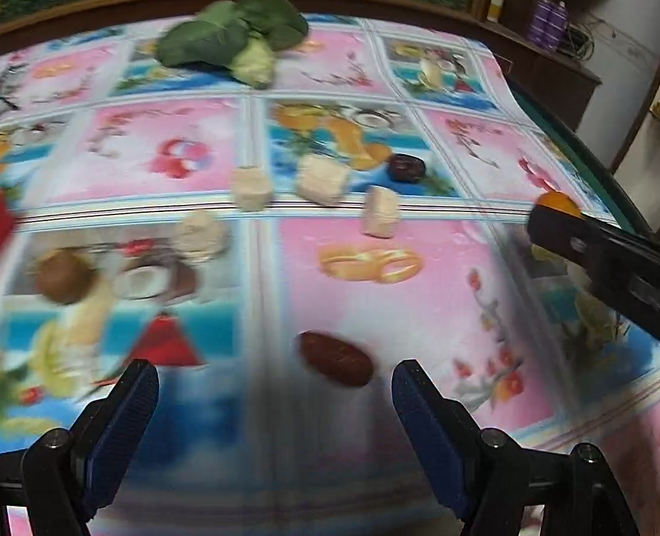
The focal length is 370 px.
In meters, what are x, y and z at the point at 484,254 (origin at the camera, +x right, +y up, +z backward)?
(0.088, 0.007, -0.195)

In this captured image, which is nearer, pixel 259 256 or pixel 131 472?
pixel 131 472

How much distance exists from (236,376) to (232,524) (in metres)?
0.056

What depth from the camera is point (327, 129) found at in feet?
0.822

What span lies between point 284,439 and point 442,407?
0.059 meters

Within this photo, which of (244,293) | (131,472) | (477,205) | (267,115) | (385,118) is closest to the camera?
(131,472)

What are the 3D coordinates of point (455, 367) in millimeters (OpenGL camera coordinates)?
(55, -42, -148)

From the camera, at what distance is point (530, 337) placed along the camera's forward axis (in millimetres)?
165

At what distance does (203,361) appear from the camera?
0.130 m

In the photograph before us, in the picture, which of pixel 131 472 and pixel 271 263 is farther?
pixel 271 263

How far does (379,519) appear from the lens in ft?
0.344

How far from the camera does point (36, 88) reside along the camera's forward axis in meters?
0.257

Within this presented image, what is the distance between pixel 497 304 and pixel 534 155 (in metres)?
0.205

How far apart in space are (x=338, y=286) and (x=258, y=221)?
5.3 cm

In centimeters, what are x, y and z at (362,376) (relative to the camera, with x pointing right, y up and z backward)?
(1.3, -4.2, -13.8)

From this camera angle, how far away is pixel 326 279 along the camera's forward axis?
0.165 m

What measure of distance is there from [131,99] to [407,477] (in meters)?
0.321

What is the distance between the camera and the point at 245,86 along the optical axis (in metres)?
0.281

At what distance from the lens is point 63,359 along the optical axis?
116 millimetres

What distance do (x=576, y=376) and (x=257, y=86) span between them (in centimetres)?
30.8

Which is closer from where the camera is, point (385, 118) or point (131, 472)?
point (131, 472)

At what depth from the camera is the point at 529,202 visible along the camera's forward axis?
241 millimetres

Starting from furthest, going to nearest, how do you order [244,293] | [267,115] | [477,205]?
[267,115]
[477,205]
[244,293]
